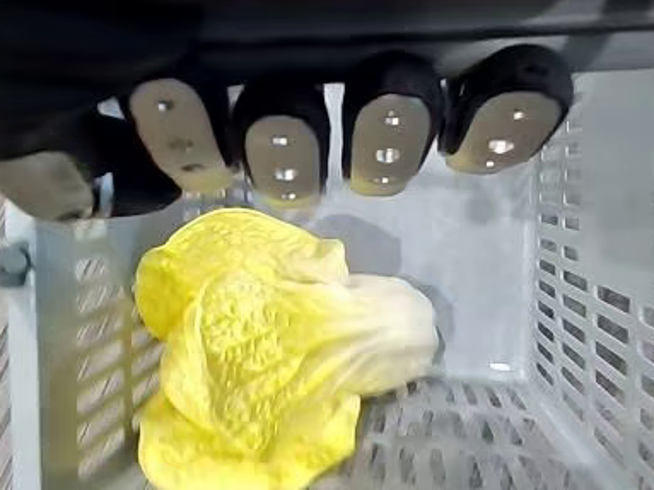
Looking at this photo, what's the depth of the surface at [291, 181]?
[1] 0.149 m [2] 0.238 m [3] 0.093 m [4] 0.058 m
[3]

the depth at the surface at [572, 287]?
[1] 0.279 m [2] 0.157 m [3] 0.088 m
[1]

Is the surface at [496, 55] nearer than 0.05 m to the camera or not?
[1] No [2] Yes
[1]

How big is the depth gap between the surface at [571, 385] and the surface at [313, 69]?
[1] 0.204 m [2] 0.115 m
[1]

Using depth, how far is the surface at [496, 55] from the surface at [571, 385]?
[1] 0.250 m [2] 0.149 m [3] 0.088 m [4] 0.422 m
[1]

